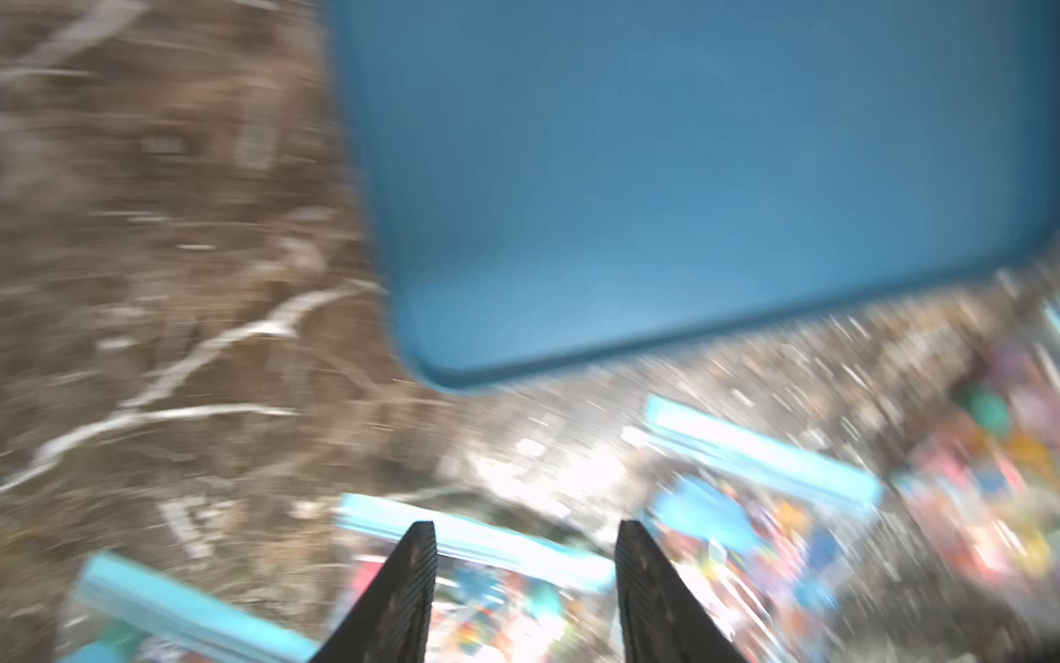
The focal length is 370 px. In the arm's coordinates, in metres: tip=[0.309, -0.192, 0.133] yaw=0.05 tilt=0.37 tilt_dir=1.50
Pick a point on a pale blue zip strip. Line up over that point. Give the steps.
Pale blue zip strip: pixel (576, 569)
Spot straight below the gripper: (515, 403)
Offset right in the image ≈ 0.038 m
Offset up in the image ≈ -0.101 m
Image right, in the arm's axes = (cos(yaw), sin(yaw)) = (cos(0.05), sin(0.05)) = (0.999, 0.050)
Image up, in the arm's axes = (-sin(yaw), cos(yaw)) = (-0.050, 0.999)
Move = offset right · image right + offset up · image up = 0.038 · (0.999, 0.050) + (-0.101) · (-0.050, 0.999) = (0.043, -0.099) m
Target = tip + move = (0.309, -0.192) + (0.043, -0.099) = (0.352, -0.291) m
Distance to move = √(0.043² + (-0.099)²) = 0.108 m
Lined up before moving (within 0.02 m)? 0.108 ≥ 0.02, so no
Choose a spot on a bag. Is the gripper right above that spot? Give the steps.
Bag: pixel (756, 512)
Spot straight below the gripper: (515, 403)
Offset right in the image ≈ 0.150 m
Offset up in the image ≈ -0.068 m
Image right, in the arm's axes = (cos(yaw), sin(yaw)) = (cos(0.05), sin(0.05)) = (0.999, 0.050)
Image up, in the arm's axes = (-sin(yaw), cos(yaw)) = (-0.050, 0.999)
Move = offset right · image right + offset up · image up = 0.150 · (0.999, 0.050) + (-0.068) · (-0.050, 0.999) = (0.153, -0.060) m
Target = tip + move = (0.309, -0.192) + (0.153, -0.060) = (0.462, -0.252) m
Distance to move = √(0.153² + (-0.060)²) = 0.164 m
Lined up (within 0.02 m)? 0.164 ≥ 0.02, so no
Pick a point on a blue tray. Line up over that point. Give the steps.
Blue tray: pixel (642, 173)
Spot straight below the gripper: (515, 403)
Offset right in the image ≈ 0.067 m
Offset up in the image ≈ 0.117 m
Image right, in the arm's axes = (cos(yaw), sin(yaw)) = (cos(0.05), sin(0.05)) = (0.999, 0.050)
Image up, in the arm's axes = (-sin(yaw), cos(yaw)) = (-0.050, 0.999)
Move = offset right · image right + offset up · image up = 0.067 · (0.999, 0.050) + 0.117 · (-0.050, 0.999) = (0.061, 0.120) m
Target = tip + move = (0.309, -0.192) + (0.061, 0.120) = (0.370, -0.072) m
Distance to move = √(0.061² + 0.120²) = 0.135 m
Lined up before moving (within 0.02 m)? 0.135 ≥ 0.02, so no
